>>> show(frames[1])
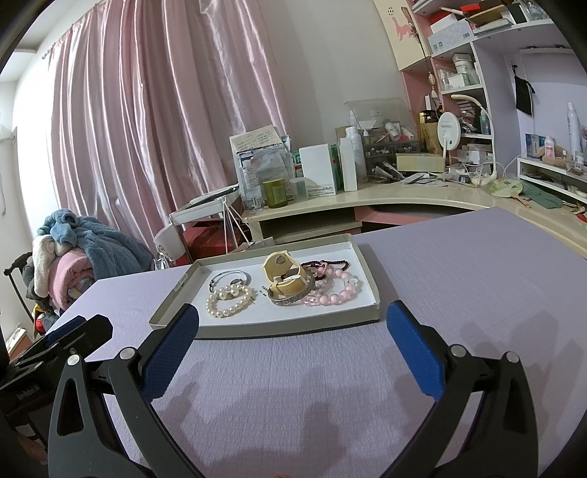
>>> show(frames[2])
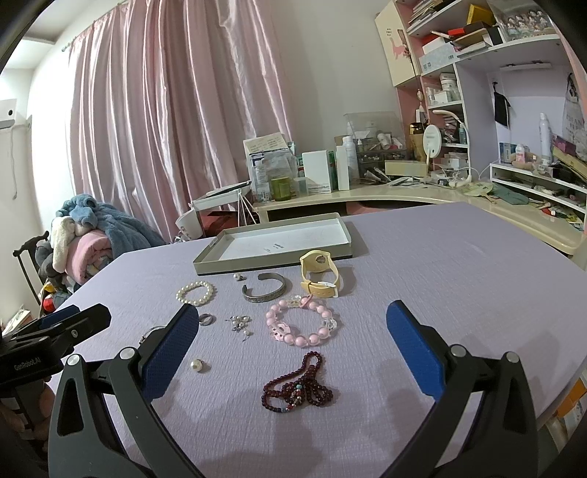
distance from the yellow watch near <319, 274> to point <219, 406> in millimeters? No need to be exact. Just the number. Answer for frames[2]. 240
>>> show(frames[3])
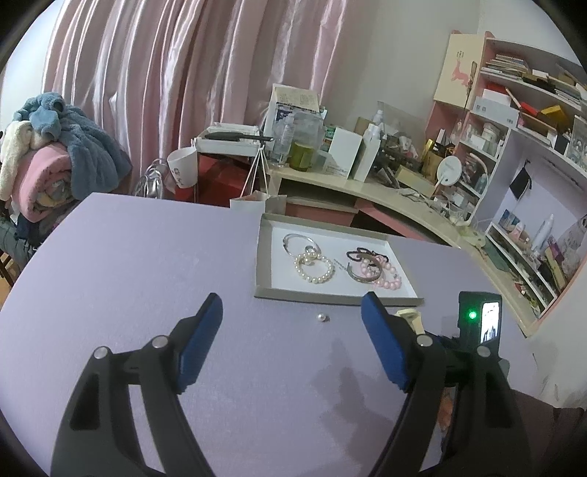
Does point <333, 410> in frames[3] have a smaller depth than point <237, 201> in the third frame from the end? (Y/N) Y
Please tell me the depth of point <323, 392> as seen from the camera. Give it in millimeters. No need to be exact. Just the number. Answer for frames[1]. 162
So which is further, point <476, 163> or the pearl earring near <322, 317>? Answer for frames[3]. point <476, 163>
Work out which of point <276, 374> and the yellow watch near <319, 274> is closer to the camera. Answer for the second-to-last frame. point <276, 374>
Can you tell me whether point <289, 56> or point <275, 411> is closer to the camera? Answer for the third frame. point <275, 411>
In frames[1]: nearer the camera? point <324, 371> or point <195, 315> point <195, 315>
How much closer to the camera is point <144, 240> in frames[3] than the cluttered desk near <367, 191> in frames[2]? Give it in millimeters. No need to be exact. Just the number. 554
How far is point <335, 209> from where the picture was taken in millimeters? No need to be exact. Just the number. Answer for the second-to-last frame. 967
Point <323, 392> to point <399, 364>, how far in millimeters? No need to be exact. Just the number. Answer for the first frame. 73
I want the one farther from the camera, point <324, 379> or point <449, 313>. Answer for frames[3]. point <449, 313>
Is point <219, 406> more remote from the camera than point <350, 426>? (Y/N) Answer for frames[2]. Y
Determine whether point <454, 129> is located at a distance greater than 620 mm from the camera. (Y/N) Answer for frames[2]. Y
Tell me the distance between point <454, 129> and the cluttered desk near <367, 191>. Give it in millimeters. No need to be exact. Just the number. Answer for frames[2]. 579
